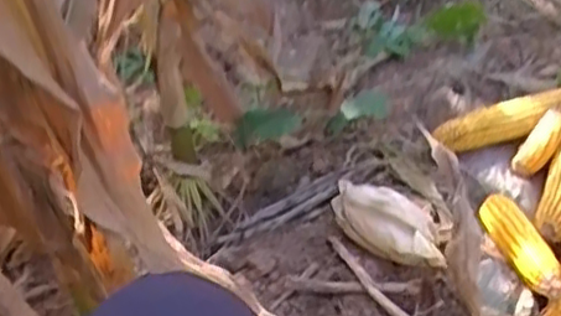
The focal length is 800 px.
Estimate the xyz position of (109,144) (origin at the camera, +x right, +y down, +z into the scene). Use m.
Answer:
(-0.141, -0.011, 0.667)

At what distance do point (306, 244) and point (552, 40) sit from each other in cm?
58.2

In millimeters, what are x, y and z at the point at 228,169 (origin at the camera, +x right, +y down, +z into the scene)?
(-79, 17, 1219)

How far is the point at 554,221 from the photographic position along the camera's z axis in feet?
3.296

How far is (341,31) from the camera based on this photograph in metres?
1.480

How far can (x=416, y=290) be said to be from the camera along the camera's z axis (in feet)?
3.116

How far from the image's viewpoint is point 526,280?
95.6 centimetres

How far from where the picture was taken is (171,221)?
3.661 ft

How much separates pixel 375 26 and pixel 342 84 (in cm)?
26.0

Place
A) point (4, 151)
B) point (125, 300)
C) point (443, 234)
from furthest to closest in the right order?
point (443, 234) > point (4, 151) > point (125, 300)

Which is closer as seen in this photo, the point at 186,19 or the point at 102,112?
the point at 102,112

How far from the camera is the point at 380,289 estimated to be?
0.964m

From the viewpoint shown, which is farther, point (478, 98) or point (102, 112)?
point (478, 98)

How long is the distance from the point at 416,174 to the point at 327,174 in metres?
0.126

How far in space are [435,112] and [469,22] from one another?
0.211 m

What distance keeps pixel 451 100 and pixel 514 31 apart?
0.233m

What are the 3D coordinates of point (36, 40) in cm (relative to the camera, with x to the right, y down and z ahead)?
(-20.2, -9.7, 67.1)

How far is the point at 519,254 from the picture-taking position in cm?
98.0

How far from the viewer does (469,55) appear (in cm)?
132.3

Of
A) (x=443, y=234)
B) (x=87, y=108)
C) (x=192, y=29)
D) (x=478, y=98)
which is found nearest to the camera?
(x=87, y=108)

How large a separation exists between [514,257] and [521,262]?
14 mm

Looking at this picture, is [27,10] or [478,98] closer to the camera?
[27,10]

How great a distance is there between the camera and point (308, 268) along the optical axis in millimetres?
1032
